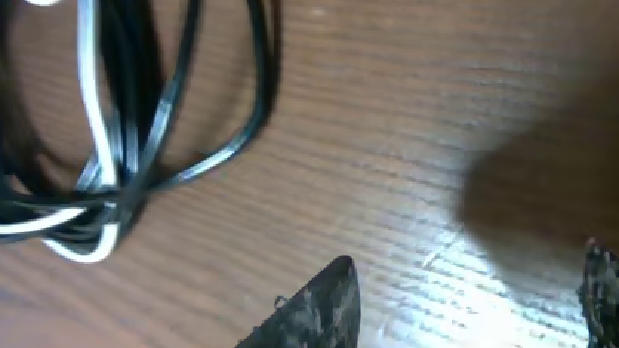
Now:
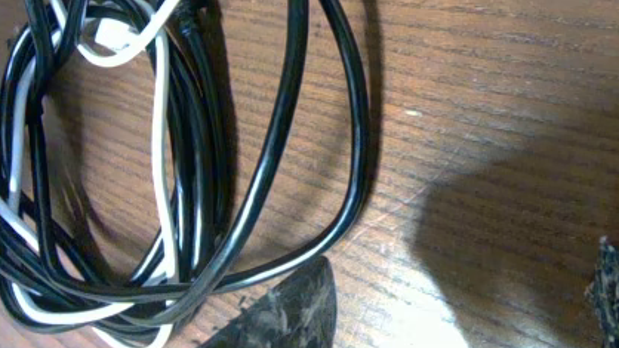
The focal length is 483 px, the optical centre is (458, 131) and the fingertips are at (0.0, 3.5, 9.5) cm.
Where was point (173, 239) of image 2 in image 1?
[111, 153]
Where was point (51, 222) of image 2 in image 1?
[3, 155]
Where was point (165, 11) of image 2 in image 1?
out of view
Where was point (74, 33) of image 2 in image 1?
out of view
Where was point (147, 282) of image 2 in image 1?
[89, 190]
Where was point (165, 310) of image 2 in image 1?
[106, 210]
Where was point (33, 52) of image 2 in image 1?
out of view
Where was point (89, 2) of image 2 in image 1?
out of view
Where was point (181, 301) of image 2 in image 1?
[120, 200]
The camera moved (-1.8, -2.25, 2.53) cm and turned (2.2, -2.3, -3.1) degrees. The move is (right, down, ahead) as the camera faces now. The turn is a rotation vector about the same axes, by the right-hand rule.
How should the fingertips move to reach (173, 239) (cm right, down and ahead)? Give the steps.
Same point in image 1: (111, 153)
Lens distortion: small
With the camera's turn undone = (111, 153) rotated by (-2.2, 2.3, 3.1) degrees = (138, 153)
Shift in y = 153 - 239 = -86 px
Pixels from centre = 153 - 131 = 22 px
Depth = (focal length * move down - pixels from centre * move ahead) / shift = (483 * (-2.25) - 22 * 2.53) / (-86) = (-1086.75 - 55.66) / (-86) = -1142.41 / (-86) = 13.3 cm
Right of the camera = (x - centre x) * depth / focal length = (173 - 458) * 13.3 / 483 = -7.8 cm
Down from the camera = (y - centre y) * depth / focal length = (239 - 131) * 13.3 / 483 = 3.0 cm
From the fingertips = (right, down, depth) - fingertips = (-7.8, 3.0, 13.3) - (0.0, 3.5, 9.5) = (-7.8, -0.5, 3.8) cm
Would the fingertips close on that exact spot? no
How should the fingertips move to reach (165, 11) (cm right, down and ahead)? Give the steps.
Same point in image 1: out of view, so can't triangulate
Depth by eye ≈ 13.4 cm
Right of the camera ≈ -8.3 cm
Down from the camera ≈ -3.4 cm
From the fingertips = (right, down, depth) - fingertips = (-8.3, -3.4, 13.4) - (0.0, 3.5, 9.5) = (-8.3, -6.9, 3.9) cm
Would the fingertips close on that exact spot? no
